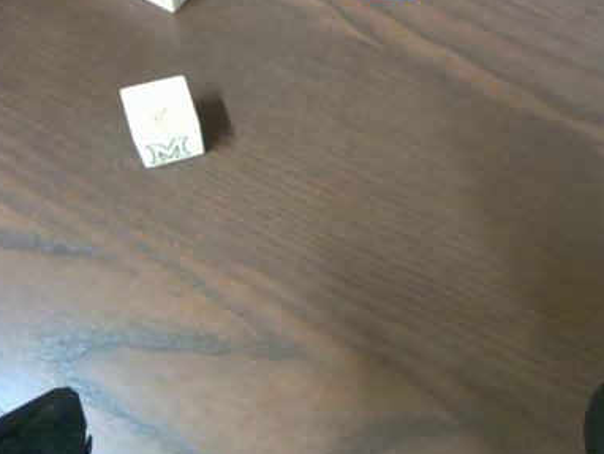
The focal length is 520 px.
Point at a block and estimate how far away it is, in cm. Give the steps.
Pixel: (158, 103)
Opposite edges: (153, 83), (172, 160)
Apparent size = sqrt((172 - 153)^2 + (160 - 83)^2) = 79 px
Real size: about 3.7 cm
Depth = focal length * real size / apparent size = 520 * 3.7 / 79 = 24.4 cm
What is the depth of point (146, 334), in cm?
23.6
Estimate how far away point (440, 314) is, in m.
0.259
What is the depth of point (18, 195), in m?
0.246
